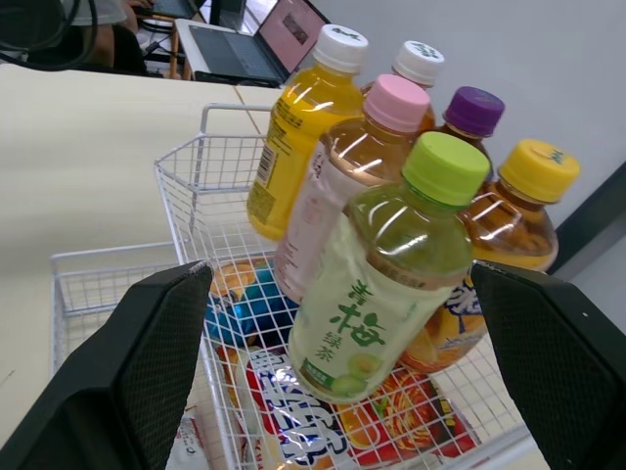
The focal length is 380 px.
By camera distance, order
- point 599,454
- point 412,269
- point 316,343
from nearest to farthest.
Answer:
point 599,454 → point 412,269 → point 316,343

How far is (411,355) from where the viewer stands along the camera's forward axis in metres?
0.24

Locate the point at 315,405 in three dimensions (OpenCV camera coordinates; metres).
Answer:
(0.001, 0.119, 0.271)

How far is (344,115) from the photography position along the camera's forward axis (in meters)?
0.25

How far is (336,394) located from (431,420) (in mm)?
111

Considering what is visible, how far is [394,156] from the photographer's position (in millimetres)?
211

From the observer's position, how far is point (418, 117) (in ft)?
0.68

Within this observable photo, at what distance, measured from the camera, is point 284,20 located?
1.20 m

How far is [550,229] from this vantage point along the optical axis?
7.35 inches

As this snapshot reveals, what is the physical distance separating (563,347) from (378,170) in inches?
5.80

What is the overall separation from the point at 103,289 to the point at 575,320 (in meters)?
0.41

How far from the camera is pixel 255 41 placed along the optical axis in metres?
1.27

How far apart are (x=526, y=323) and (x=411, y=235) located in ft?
0.26

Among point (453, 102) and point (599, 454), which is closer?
point (599, 454)

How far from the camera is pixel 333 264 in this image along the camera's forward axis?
0.17 metres

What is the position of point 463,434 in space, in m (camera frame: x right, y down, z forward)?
(0.113, 0.149, 0.288)

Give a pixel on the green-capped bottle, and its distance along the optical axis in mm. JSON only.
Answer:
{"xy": [377, 294], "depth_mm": 161}

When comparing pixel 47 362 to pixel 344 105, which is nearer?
pixel 344 105
